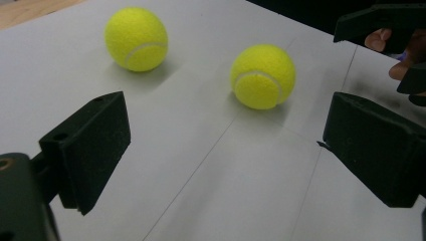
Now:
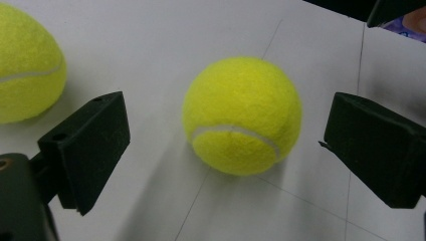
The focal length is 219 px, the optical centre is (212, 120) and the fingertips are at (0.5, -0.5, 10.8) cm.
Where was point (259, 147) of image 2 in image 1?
[270, 83]
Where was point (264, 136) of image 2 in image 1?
[273, 77]
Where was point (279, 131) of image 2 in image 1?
[281, 76]
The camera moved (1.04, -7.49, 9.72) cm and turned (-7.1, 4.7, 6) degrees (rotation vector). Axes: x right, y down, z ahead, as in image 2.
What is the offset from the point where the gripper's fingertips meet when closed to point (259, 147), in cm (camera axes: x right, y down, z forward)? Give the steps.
Same point in image 1: (270, 83)
Lens distortion: small
With the camera's turn undone = (270, 83) rotated by (7.1, -4.7, -6) degrees = (247, 50)
Shift in y = 50 − 147 = -97 px
Pixels from centre = 50 − 120 = -70 px
Depth = (focal length × move down − pixels from centre × move ahead) / shift = (219 × (-7.49) − (-70) × 9.72) / (-97) = (-1640.31 − (-680.4)) / (-97) = -959.91 / (-97) = 9.9 cm
Right of the camera = (x − centre x) × depth / focal length = (259 − 212) × 9.9 / 219 = 2.1 cm
Down from the camera = (y − centre y) × depth / focal length = (147 − 120) × 9.9 / 219 = 1.2 cm
From the fingertips = (right, down, depth) − fingertips = (2.1, 1.2, 9.9) − (0.5, -0.5, 10.8) = (1.6, 1.7, -0.9) cm
Between the fingers? maybe
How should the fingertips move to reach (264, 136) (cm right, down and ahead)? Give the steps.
Same point in image 1: (273, 77)
Lens distortion: small
With the camera's turn undone = (273, 77) rotated by (7.1, -4.7, -6) degrees = (249, 44)
Shift in y = 44 − 136 = -92 px
Pixels from centre = 44 − 120 = -76 px
Depth = (focal length × move down − pixels from centre × move ahead) / shift = (219 × (-7.49) − (-76) × 9.72) / (-92) = (-1640.31 − (-738.72)) / (-92) = -901.59 / (-92) = 9.8 cm
Right of the camera = (x − centre x) × depth / focal length = (264 − 212) × 9.8 / 219 = 2.3 cm
Down from the camera = (y − centre y) × depth / focal length = (136 − 120) × 9.8 / 219 = 0.7 cm
From the fingertips = (right, down, depth) − fingertips = (2.3, 0.7, 9.8) − (0.5, -0.5, 10.8) = (1.8, 1.2, -1.0) cm
Between the fingers? yes
